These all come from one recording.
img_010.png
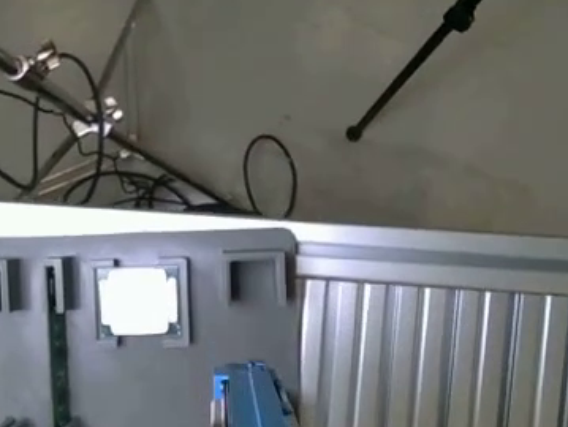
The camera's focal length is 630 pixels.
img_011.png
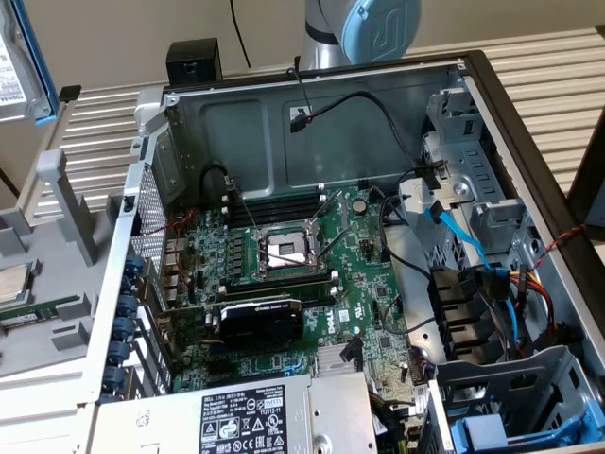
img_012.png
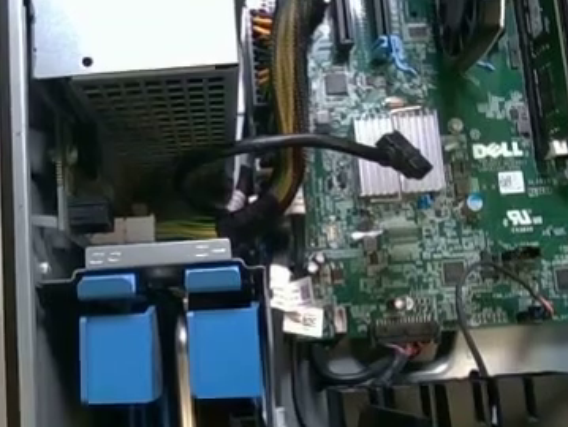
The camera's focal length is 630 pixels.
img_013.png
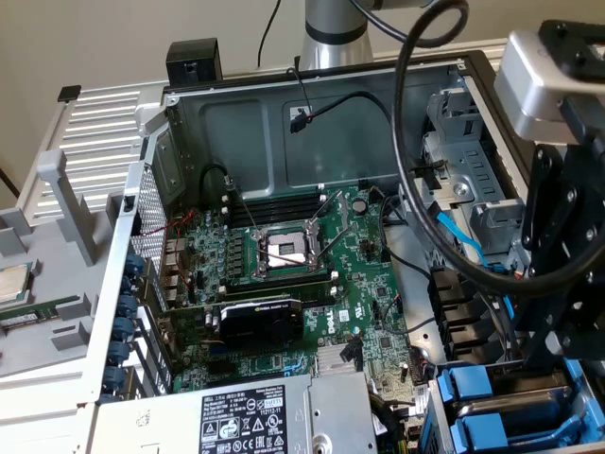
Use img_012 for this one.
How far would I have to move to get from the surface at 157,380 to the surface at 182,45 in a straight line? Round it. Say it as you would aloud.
ten centimetres
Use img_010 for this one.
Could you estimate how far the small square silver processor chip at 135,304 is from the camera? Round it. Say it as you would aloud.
thirty-nine centimetres
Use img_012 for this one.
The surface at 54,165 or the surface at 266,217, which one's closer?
the surface at 54,165
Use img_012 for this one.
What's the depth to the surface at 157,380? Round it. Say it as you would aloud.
nineteen centimetres
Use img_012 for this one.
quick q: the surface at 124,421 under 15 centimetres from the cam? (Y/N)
N
